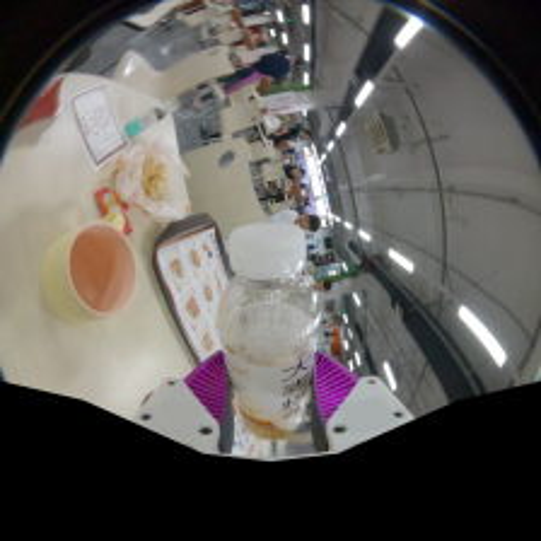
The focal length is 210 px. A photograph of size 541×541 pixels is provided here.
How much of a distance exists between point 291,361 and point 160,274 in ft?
0.991

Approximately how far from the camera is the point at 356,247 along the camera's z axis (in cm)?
712.0

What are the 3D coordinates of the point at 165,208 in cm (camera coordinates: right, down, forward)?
(-16.6, -9.6, 29.4)

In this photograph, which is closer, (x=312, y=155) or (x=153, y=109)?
(x=153, y=109)

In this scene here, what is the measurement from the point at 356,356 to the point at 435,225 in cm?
568.9

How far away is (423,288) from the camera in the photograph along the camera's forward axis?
394.2 centimetres

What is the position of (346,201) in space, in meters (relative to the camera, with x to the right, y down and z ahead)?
(2.662, -2.397, 6.834)

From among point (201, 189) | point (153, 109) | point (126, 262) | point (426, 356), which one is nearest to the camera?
point (126, 262)

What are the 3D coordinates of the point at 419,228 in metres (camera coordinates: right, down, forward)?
(3.231, -0.907, 3.700)

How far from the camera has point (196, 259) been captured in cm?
46.2

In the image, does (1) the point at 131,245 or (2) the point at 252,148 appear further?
(2) the point at 252,148

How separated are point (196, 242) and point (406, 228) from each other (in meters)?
5.122

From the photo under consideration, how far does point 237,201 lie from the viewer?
71.2 cm

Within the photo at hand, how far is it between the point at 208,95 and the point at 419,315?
17.896 feet

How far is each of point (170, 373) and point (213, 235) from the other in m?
0.388

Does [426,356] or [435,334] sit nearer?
[435,334]

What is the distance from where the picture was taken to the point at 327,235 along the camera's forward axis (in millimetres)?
7170

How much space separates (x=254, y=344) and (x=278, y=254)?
0.042 meters

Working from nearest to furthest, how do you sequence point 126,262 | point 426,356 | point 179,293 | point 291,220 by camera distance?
1. point 126,262
2. point 179,293
3. point 291,220
4. point 426,356

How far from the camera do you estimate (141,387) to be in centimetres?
22.4

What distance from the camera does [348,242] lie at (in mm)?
7218

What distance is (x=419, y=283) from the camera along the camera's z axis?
13.584ft

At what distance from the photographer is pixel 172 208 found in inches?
12.14
